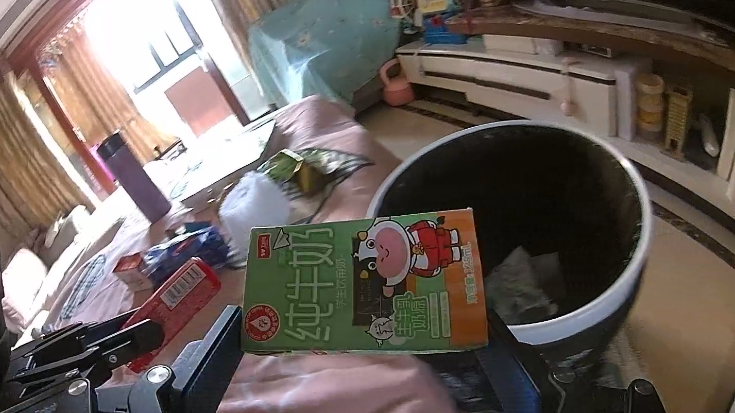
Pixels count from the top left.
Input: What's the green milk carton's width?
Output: roughly 4.3 cm
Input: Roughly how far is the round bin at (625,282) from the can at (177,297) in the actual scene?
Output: The distance is about 25.3 cm.
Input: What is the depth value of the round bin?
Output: Approximately 11.3 cm.
